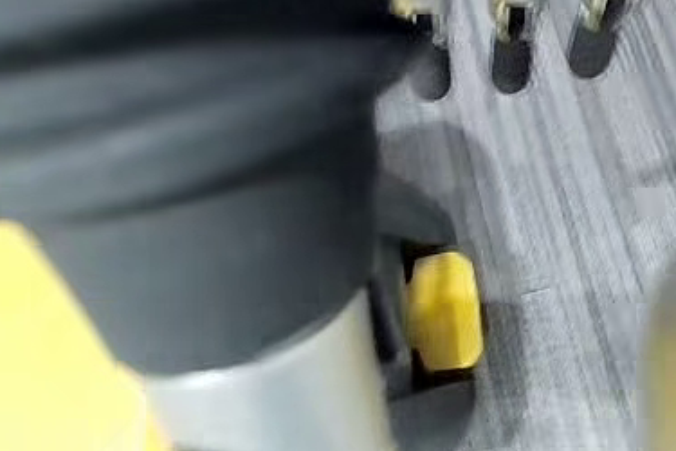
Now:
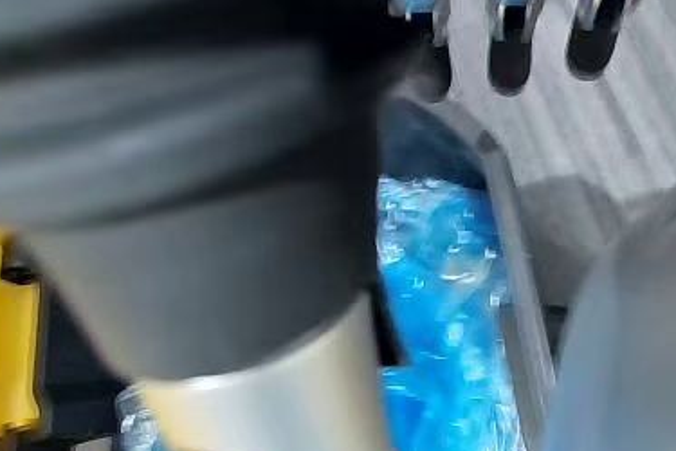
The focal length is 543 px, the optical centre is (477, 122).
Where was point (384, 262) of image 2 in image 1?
hidden
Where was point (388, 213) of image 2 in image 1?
hidden
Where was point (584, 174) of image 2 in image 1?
[448, 123]
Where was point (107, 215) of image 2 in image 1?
on the gripper
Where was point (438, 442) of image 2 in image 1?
hidden
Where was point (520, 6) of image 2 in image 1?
on the gripper
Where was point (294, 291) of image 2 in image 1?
on the gripper
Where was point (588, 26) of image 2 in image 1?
on the gripper
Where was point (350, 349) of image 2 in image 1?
on the gripper
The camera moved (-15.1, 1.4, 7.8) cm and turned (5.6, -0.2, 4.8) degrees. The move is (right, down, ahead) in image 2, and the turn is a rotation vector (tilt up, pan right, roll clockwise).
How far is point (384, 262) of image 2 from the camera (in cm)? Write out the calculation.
Same point in image 1: hidden, so can't triangulate
Depth ≈ 33.8 cm
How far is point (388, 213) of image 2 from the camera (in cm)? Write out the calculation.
Same point in image 1: hidden, so can't triangulate
Depth ≈ 34.7 cm
